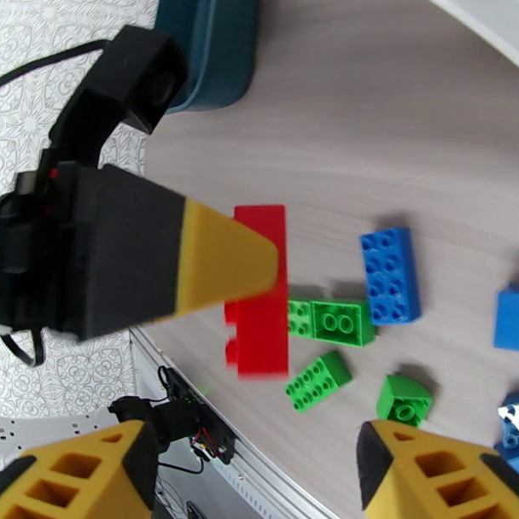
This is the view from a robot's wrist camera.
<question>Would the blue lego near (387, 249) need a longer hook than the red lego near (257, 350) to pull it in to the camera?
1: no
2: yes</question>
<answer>2: yes</answer>
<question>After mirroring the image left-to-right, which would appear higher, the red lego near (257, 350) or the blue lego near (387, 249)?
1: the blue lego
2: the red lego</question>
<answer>1: the blue lego</answer>
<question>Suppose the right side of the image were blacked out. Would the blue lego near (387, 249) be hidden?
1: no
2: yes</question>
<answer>2: yes</answer>
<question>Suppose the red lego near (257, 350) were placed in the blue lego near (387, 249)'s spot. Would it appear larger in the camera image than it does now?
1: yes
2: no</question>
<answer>2: no</answer>
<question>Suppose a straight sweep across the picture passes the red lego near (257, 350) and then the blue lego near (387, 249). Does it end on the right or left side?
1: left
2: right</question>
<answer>2: right</answer>
